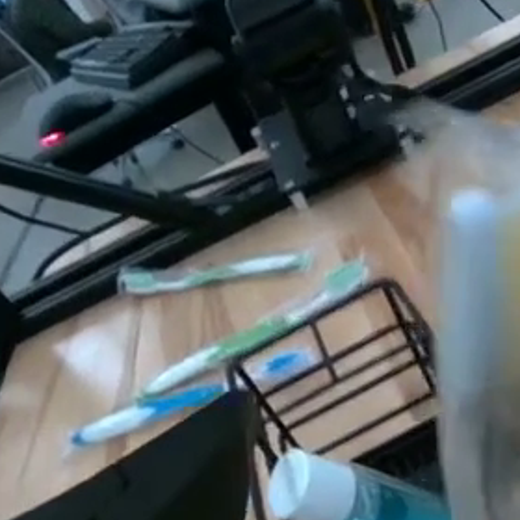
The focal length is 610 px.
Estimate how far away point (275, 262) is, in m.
0.47
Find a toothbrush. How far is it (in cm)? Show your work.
Location: (231, 346)
Endpoints: (148, 396), (366, 268)
Span in the image = sqrt((366 - 148)**2 + (396 - 268)**2) = 253 px
Physical span ~ 17.4 cm
Distance = focal length * physical span / span in the image = 610 * 17.4 / 253 = 42.0 cm
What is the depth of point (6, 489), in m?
0.41
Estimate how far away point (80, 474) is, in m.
0.39
